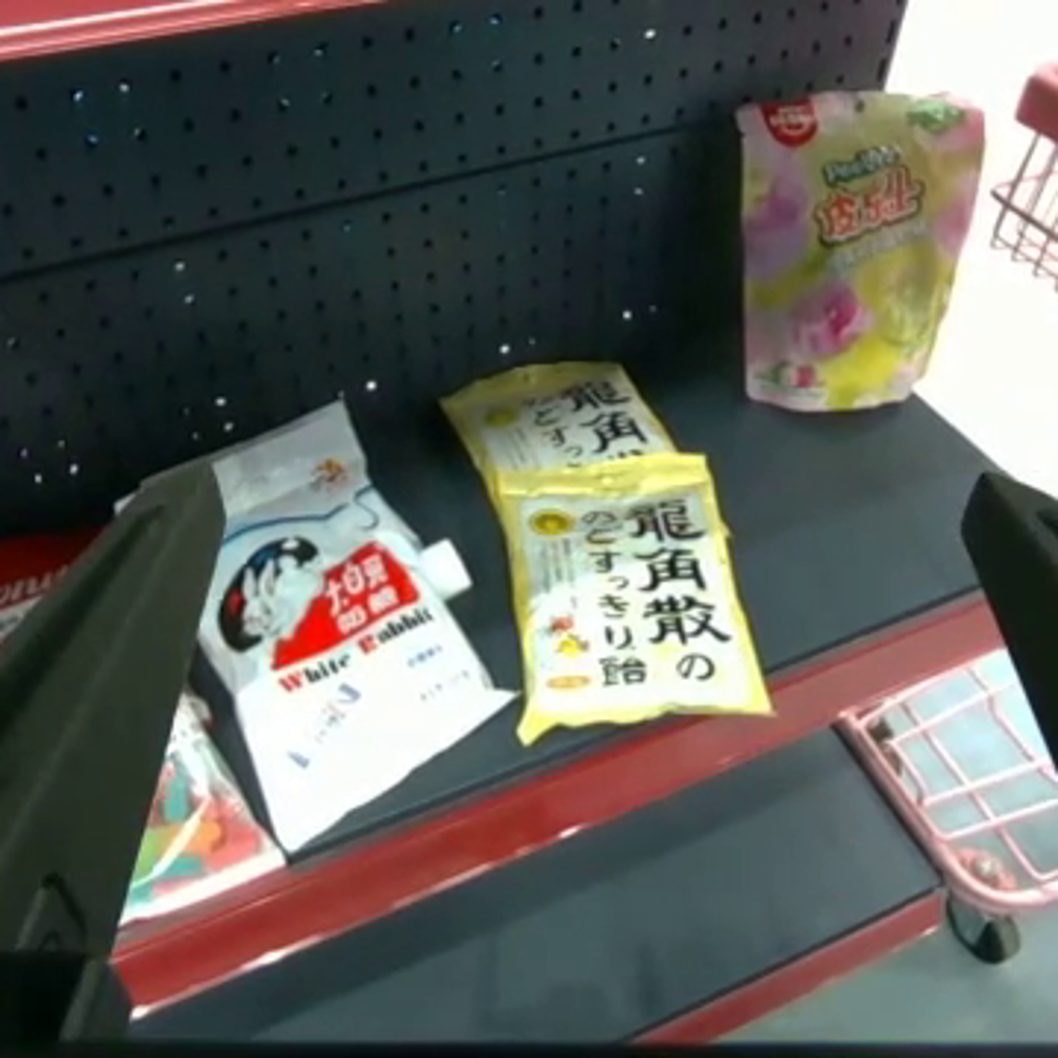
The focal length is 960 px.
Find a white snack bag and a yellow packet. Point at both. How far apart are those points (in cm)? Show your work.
White snack bag: at (348, 665), depth ~ 49.2 cm
Yellow packet: at (630, 615), depth ~ 52.5 cm
Gap in the image plane ~ 14.9 cm
Depth gap = 52.5 - 49.2 = 3.3 cm
Distance = sqrt(gap in the image plane**2 + depth gap**2) = sqrt(14.9**2 + 3.3**2) = 15.3 cm
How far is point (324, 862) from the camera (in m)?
0.459
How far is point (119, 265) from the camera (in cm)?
53.0
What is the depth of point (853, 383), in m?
0.658
